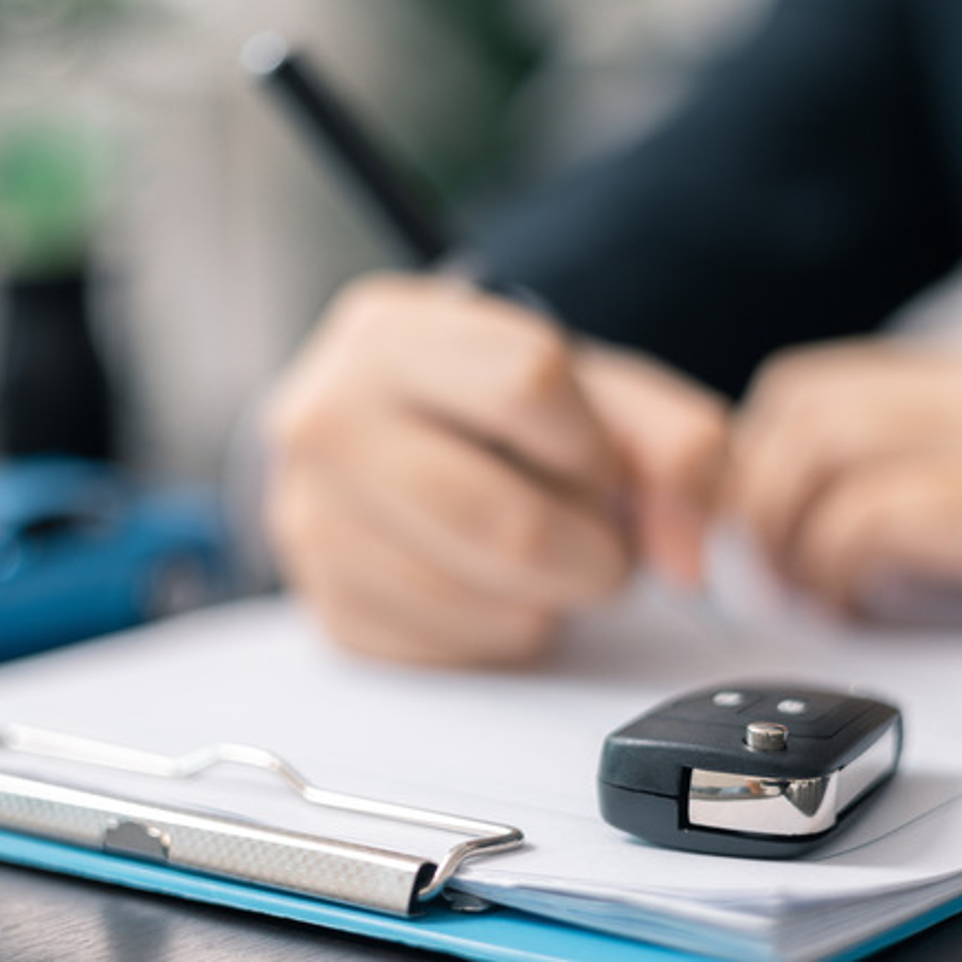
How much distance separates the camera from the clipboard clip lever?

36.1 centimeters

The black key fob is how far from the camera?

34.7 centimeters

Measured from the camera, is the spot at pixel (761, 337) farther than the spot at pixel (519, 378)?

Yes

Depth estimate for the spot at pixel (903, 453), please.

48.8 centimeters

